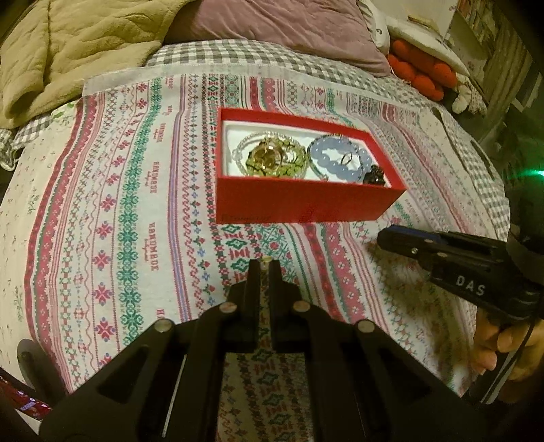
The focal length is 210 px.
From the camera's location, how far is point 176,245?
15.1 centimetres

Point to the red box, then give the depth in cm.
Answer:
(306, 201), 16.1 cm

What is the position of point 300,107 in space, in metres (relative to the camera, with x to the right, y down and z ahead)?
(0.064, -0.184, 0.324)

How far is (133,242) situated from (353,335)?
0.16 meters

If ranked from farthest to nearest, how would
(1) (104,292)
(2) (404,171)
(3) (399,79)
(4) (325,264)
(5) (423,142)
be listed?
(3) (399,79), (5) (423,142), (2) (404,171), (4) (325,264), (1) (104,292)

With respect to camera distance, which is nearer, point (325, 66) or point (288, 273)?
point (288, 273)

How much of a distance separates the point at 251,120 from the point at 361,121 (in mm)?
239

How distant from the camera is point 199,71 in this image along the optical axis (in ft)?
0.87

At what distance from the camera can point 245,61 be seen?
0.31m

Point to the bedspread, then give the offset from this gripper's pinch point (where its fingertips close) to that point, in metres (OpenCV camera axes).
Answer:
(112, 217), offset (-0.132, -0.032, 0.019)

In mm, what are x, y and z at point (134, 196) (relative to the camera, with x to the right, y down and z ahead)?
(-116, -16, 162)

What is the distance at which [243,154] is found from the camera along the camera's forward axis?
17.0 cm

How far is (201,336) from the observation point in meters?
0.06

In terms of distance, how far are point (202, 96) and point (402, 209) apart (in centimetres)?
32.9

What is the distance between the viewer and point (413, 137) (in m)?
0.36

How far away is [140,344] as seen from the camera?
5.3 centimetres

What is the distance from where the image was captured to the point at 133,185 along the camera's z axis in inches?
6.61

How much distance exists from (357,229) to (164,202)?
18.7cm

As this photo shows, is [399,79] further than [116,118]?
Yes
